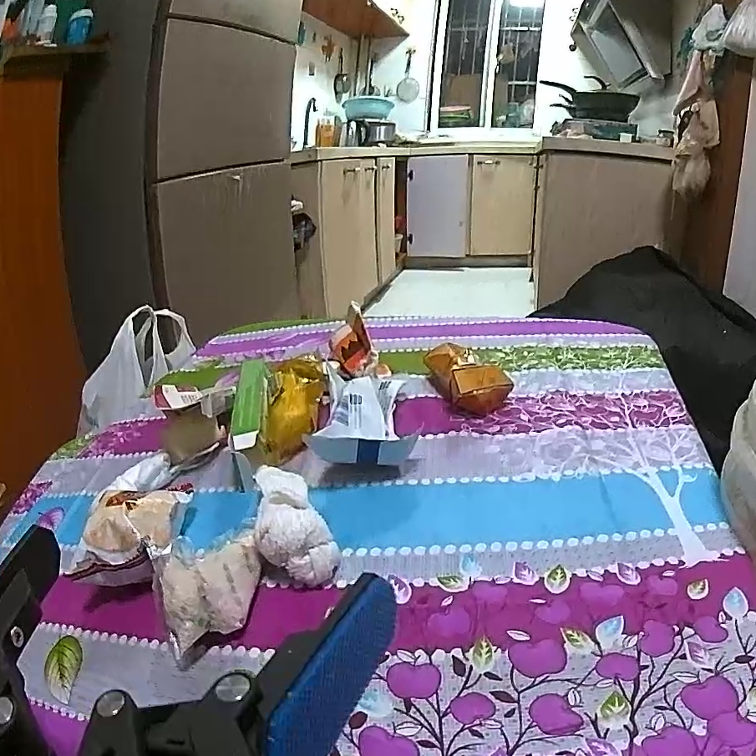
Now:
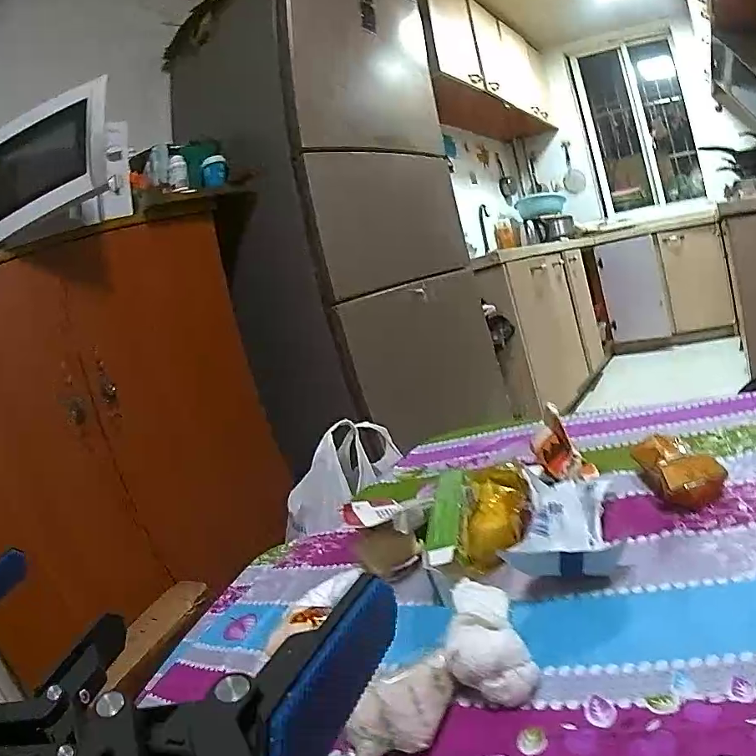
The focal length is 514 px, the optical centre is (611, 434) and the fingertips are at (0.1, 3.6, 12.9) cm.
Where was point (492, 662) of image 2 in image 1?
[300, 539]
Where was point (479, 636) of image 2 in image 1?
[287, 514]
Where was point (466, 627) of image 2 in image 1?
[275, 506]
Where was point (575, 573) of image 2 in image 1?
[369, 462]
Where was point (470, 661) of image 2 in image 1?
[279, 538]
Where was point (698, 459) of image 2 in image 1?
[488, 369]
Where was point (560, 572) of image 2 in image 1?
[356, 460]
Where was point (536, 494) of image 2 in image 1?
[335, 386]
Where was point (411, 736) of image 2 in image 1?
[227, 615]
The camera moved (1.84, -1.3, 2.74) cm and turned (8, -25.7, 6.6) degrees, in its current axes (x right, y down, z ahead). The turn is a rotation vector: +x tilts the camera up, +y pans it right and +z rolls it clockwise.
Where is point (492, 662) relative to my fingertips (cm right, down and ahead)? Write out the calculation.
In image 1: (300, 539)
Lens distortion: too large to triangulate
Depth by eye ~ 22.8 cm
Right of the camera ~ -5.8 cm
Down from the camera ~ 11.1 cm
Offset = (right, down, depth) - fingertips = (-5.8, 11.1, 22.8) - (0.1, 3.6, 12.9) = (-5.9, 7.5, 9.9) cm
Would closing now pinch that exact spot? no
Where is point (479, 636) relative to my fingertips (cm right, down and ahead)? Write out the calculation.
In image 1: (287, 514)
Lens distortion: too large to triangulate
Depth by eye ~ 23.7 cm
Right of the camera ~ -6.6 cm
Down from the camera ~ 10.1 cm
Offset = (right, down, depth) - fingertips = (-6.6, 10.1, 23.7) - (0.1, 3.6, 12.9) = (-6.7, 6.5, 10.8) cm
Would closing now pinch that exact spot? no
